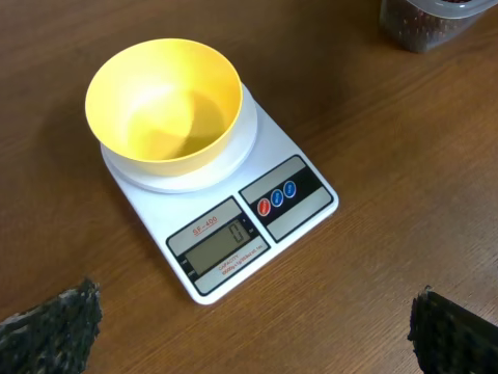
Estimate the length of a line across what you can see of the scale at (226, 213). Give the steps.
Real size ≈ 15.1 cm
Edge pixels: (148, 230), (286, 136)
Apparent size = sqrt((286 - 148)^2 + (230 - 136)^2) = 167 px
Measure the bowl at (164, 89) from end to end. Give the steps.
Real size ≈ 11.3 cm
Edge pixels: (132, 159), (198, 43)
Apparent size = sqrt((198 - 132)^2 + (159 - 43)^2) = 133 px
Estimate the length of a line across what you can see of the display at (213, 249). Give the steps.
Real size ≈ 5.1 cm
Edge pixels: (191, 265), (243, 229)
Apparent size = sqrt((243 - 191)^2 + (265 - 229)^2) = 63 px
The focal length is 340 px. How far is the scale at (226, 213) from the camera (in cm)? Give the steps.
Depth = focal length * real size / apparent size = 340 * 15.1 / 167 = 30.7 cm
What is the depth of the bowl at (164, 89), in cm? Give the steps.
Depth = focal length * real size / apparent size = 340 * 11.3 / 133 = 28.9 cm
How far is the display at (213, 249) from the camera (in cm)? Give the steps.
Depth = focal length * real size / apparent size = 340 * 5.1 / 63 = 27.5 cm
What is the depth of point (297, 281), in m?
0.29
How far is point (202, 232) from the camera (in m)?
0.28
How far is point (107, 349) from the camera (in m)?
0.26
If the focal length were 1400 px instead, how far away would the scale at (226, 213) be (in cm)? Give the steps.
Depth = focal length * real size / apparent size = 1400 * 15.1 / 167 = 126.6 cm
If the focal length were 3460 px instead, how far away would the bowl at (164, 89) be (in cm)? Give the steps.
Depth = focal length * real size / apparent size = 3460 * 11.3 / 133 = 294.0 cm
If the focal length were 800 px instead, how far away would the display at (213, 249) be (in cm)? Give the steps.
Depth = focal length * real size / apparent size = 800 * 5.1 / 63 = 64.8 cm
